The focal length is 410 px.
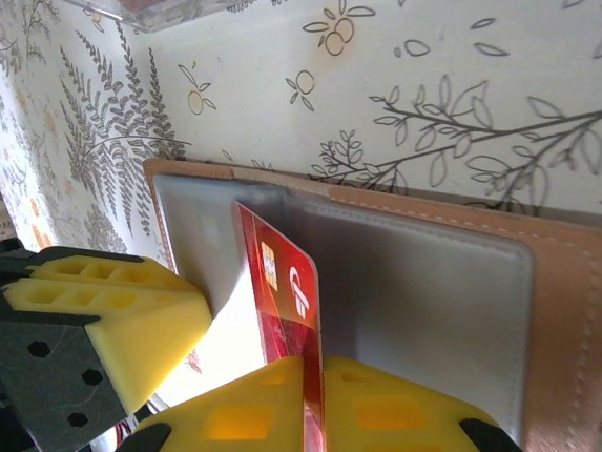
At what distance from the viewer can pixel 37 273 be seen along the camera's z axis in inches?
5.81

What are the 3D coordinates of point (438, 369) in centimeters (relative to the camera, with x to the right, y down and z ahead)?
(3.0, 3.1, 8.8)

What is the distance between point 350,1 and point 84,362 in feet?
0.405

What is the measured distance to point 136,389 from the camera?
0.436ft

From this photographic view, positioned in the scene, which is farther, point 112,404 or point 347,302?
point 112,404

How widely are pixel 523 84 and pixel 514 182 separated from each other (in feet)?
0.055

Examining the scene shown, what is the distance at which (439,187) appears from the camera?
83mm

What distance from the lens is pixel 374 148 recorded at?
9.1 cm

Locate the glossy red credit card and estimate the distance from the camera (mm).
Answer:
(283, 284), 95 mm

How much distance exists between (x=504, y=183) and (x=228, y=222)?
3.11 inches

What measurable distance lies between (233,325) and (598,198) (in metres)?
0.116

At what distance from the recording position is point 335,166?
4.00 inches

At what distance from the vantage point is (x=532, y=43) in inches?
2.48

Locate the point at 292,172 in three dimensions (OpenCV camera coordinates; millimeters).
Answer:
(-2, -15, 114)

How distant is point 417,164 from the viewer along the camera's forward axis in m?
0.085

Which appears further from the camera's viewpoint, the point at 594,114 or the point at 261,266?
the point at 261,266

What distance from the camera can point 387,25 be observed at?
0.079m

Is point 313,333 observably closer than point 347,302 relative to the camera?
Yes
